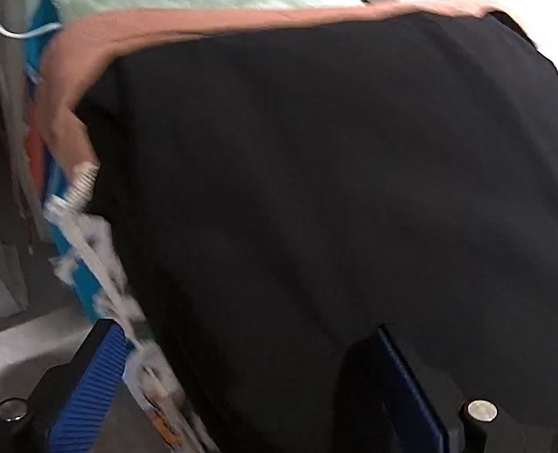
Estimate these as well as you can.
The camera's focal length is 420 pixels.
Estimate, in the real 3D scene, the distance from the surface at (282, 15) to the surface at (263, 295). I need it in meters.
My estimate is 0.252m.

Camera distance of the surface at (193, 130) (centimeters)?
Approximately 10.6cm.

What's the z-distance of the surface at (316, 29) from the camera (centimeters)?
Its depth is about 14.0cm.

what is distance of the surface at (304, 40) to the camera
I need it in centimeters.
Roughly 13.5cm.

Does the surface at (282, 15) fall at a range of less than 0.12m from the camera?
no

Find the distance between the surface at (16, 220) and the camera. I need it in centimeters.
It's about 56.2cm away.

